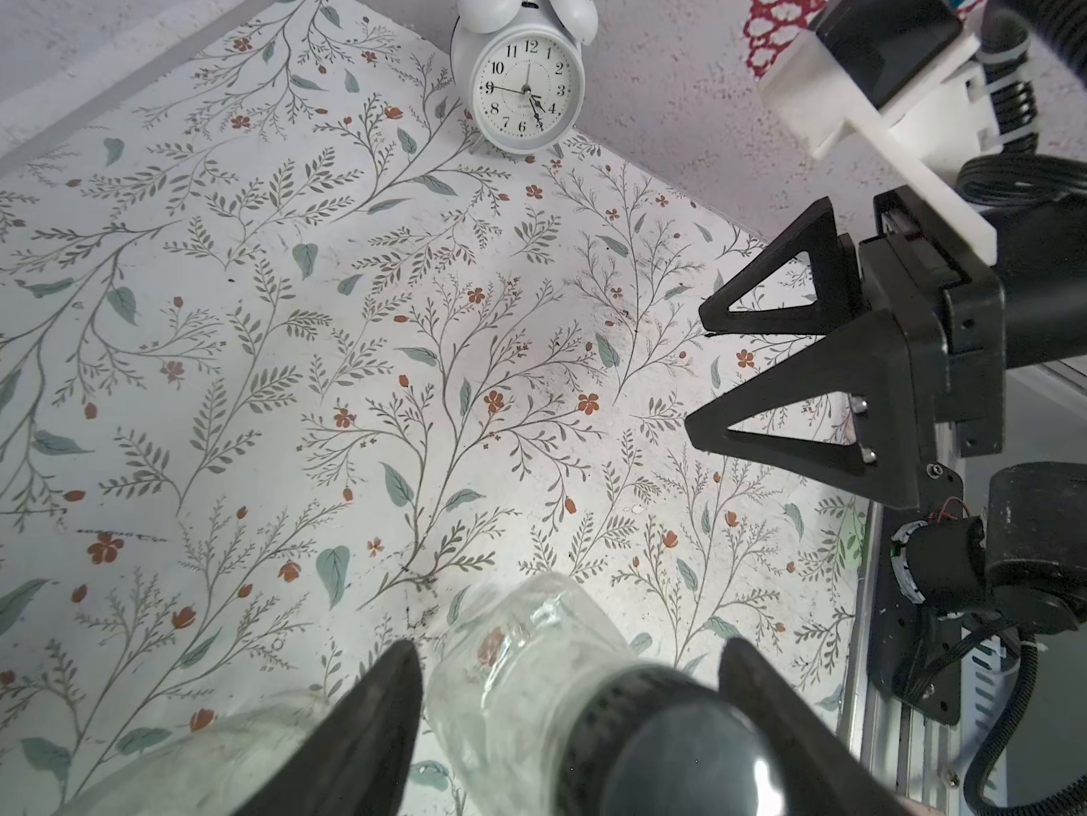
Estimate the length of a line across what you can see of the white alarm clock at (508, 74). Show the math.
Actual span ≈ 10.9 cm
Opposite edges: (453, 74), (584, 74)
Span in pixels = 584 - 453 = 131 px
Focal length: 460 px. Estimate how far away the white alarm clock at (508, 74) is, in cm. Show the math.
Depth = focal length · actual span / span in pixels = 460 · 10.9 / 131 = 38.3 cm
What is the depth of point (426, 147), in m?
0.417
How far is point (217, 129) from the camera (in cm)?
37.5
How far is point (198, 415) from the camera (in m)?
0.295
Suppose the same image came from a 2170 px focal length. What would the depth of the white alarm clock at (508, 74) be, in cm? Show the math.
Depth = focal length · actual span / span in pixels = 2170 · 10.9 / 131 = 180.6 cm
